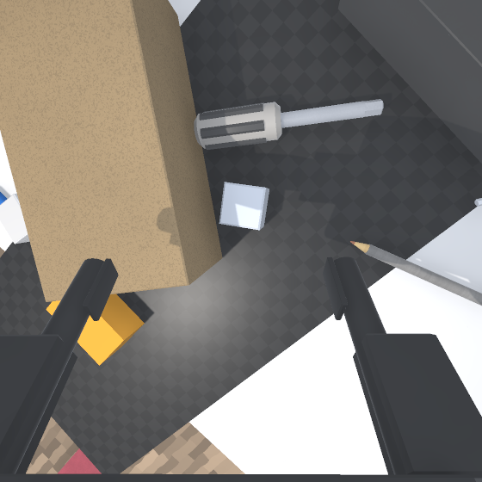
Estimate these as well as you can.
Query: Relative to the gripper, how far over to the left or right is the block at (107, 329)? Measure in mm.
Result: 91 mm to the left
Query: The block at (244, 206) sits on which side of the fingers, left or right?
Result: right
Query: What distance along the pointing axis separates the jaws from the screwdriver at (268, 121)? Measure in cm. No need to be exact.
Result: approx. 10 cm
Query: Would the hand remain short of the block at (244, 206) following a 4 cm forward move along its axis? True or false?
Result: true
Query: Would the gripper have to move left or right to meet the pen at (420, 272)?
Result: right
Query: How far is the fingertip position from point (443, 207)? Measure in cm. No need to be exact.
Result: approx. 16 cm
